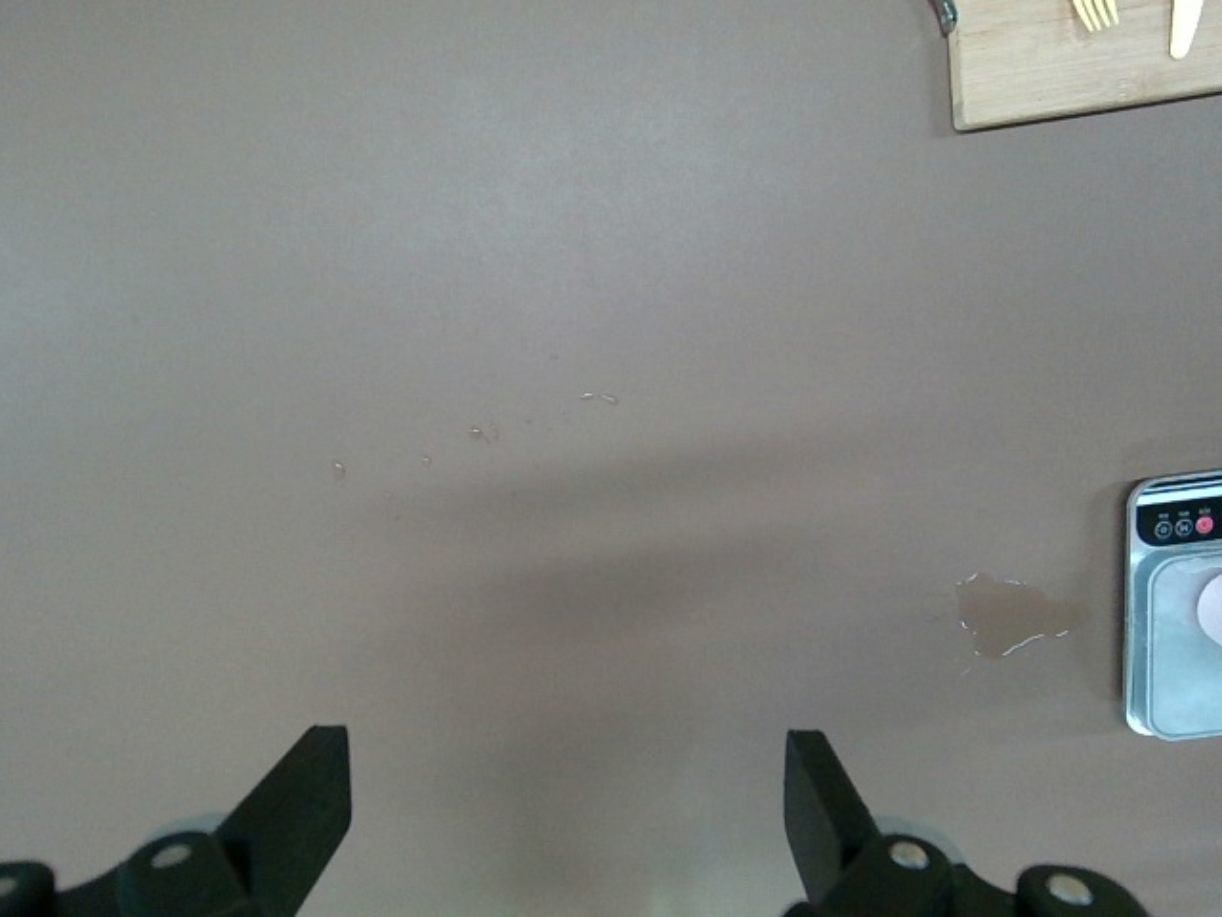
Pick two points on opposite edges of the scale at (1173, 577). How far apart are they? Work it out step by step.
Real size: about 19.5 cm
Edges: (1173, 476), (1173, 740)
Size in pixels = 740 - 476 = 264 px
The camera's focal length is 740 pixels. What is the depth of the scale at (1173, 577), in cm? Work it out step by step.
Depth = focal length * real size / size in pixels = 740 * 19.5 / 264 = 54.7 cm
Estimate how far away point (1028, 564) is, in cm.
54.9
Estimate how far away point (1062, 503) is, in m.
0.539
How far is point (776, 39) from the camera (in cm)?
47.4
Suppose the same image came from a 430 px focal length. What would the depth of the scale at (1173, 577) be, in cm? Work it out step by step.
Depth = focal length * real size / size in pixels = 430 * 19.5 / 264 = 31.8 cm
